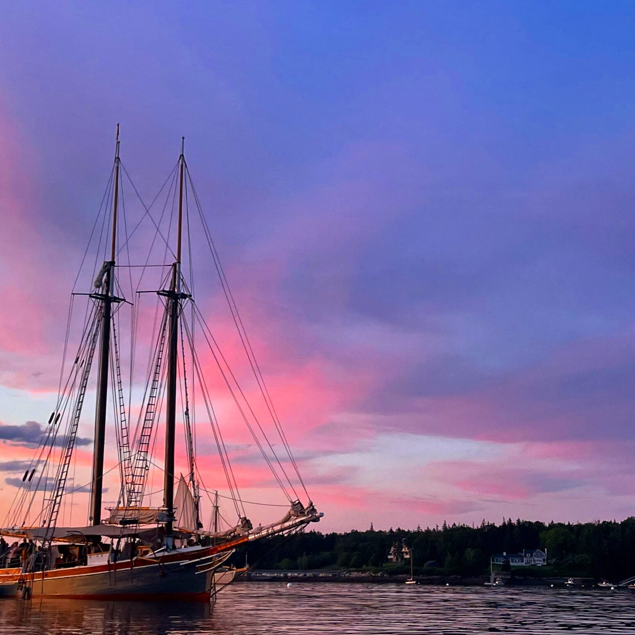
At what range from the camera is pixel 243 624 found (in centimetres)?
5206

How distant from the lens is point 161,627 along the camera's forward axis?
4608cm

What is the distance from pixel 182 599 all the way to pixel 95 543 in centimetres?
1165

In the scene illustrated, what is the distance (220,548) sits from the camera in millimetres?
72908

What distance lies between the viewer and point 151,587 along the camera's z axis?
71643 mm

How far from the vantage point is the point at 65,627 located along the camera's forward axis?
45.5m

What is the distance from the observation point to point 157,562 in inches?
2803

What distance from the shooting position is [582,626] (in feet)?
185

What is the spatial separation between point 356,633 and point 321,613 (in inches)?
1033

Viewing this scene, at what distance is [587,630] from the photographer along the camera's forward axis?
2049 inches

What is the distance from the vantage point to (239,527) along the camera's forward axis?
7537 cm

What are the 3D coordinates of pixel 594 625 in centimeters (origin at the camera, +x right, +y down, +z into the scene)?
(1847, 2076, 5714)

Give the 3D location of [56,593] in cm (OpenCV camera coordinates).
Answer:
(-2402, 2555, 7595)

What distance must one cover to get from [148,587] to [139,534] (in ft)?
21.3

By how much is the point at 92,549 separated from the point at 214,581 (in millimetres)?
11897

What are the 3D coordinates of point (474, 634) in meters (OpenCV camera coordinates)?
(8.68, 17.69, 47.03)
